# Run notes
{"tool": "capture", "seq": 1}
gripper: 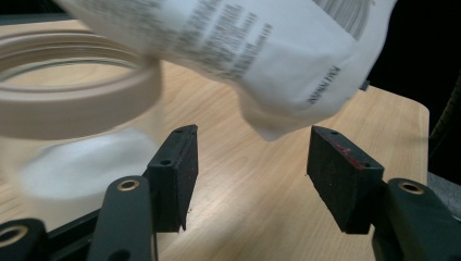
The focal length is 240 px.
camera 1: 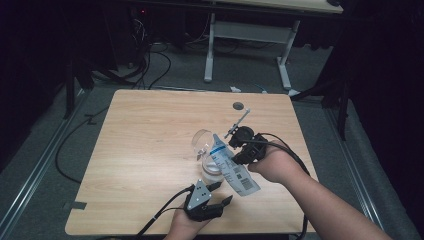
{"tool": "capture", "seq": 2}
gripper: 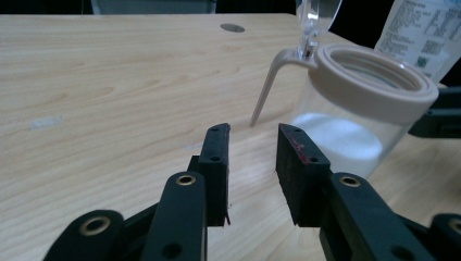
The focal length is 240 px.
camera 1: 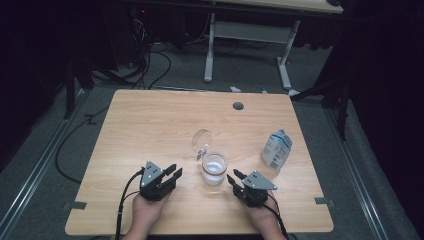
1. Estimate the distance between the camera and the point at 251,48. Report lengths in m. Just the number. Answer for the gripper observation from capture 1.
0.093
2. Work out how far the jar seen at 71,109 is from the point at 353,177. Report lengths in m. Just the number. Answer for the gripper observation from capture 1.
0.094
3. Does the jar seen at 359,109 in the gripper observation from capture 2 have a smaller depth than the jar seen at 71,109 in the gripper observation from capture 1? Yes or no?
no
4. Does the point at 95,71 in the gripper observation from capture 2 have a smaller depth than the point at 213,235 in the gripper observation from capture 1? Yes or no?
no
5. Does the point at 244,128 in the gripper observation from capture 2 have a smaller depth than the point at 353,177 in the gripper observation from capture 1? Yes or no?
no
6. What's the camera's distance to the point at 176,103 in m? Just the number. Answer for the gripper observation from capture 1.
0.259
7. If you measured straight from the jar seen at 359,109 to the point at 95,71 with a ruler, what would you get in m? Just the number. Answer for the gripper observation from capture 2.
0.270
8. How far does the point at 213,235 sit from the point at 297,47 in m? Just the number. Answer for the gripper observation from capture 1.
0.114
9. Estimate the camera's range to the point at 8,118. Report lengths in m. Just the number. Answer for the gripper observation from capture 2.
0.194
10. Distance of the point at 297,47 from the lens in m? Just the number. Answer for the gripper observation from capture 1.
0.096
